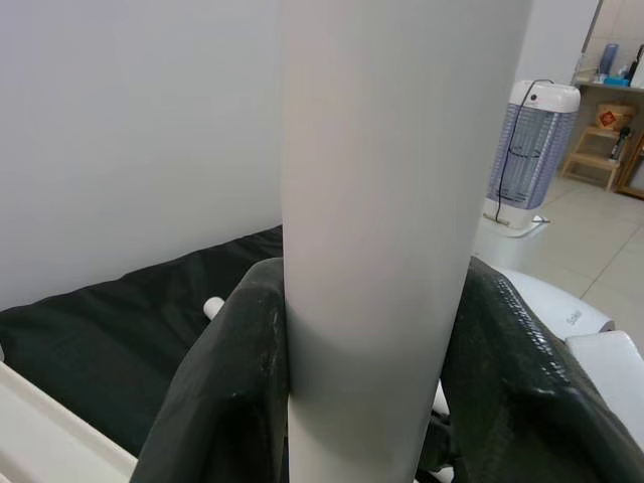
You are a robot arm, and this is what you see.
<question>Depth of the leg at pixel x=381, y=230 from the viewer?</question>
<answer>~5.9cm</answer>
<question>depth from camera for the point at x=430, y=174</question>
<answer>~5.8cm</answer>
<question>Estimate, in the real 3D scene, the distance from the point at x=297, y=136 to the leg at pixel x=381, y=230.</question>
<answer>~1.9cm</answer>
